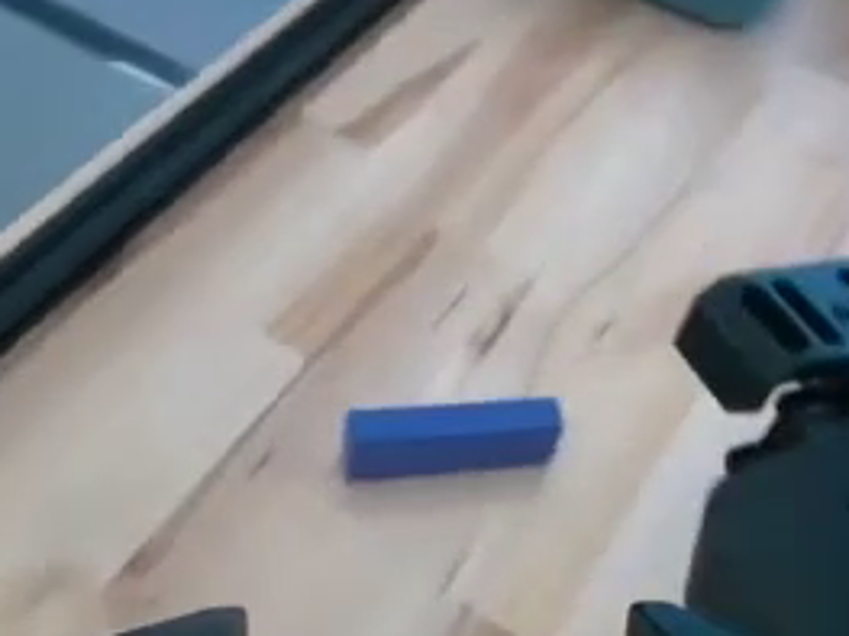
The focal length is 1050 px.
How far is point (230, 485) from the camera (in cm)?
37.1
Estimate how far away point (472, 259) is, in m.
0.44
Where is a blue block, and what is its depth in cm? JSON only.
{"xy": [482, 434], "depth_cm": 36.5}
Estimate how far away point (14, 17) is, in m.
1.90
